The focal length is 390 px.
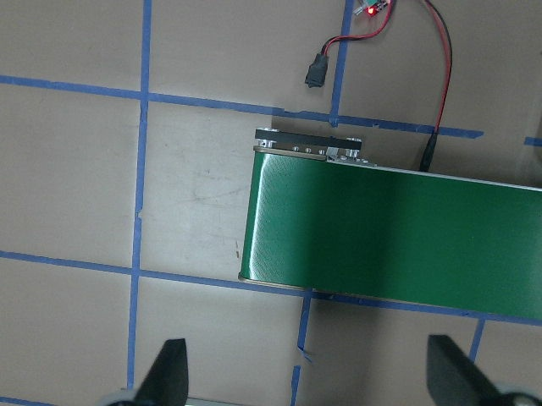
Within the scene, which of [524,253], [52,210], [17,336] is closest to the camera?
[524,253]

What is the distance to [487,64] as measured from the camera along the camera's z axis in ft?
1.534

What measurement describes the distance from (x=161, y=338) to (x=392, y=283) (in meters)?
0.334

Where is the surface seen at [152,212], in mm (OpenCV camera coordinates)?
(-161, 11, 525)

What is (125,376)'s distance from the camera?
58.1 centimetres

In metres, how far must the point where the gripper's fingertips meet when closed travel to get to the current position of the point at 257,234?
0.290

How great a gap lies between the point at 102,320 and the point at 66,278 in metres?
0.079

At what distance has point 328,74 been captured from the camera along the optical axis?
47.7 centimetres

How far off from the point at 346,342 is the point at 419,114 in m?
0.323

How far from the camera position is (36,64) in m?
0.491

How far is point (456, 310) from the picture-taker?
53.3 centimetres

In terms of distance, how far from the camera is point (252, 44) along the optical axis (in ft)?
1.556

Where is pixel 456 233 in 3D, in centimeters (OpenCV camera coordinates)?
(20.5, 3.2, 43.9)

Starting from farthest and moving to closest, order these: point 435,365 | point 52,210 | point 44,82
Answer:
1. point 52,210
2. point 44,82
3. point 435,365

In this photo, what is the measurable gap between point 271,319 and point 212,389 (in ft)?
0.476

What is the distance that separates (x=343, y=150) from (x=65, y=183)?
365 mm

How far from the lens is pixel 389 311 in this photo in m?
0.539

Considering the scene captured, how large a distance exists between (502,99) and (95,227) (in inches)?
21.52

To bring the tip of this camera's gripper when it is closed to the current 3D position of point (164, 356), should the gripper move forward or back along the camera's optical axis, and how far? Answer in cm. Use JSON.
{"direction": "back", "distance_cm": 3.0}

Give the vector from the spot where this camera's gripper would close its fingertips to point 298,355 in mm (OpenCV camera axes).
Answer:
(23, 158, 400)

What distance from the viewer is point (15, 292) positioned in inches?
22.02

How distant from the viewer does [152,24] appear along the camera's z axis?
47.5 cm

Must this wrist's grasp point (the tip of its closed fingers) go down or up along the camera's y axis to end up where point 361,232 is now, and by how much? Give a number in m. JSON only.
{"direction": "up", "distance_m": 0.026}

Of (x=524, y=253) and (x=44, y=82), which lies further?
(x=44, y=82)

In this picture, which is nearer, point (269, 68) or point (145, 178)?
point (269, 68)

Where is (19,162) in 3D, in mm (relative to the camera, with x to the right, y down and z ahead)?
(-337, -56, 519)

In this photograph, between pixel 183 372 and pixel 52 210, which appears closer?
pixel 183 372
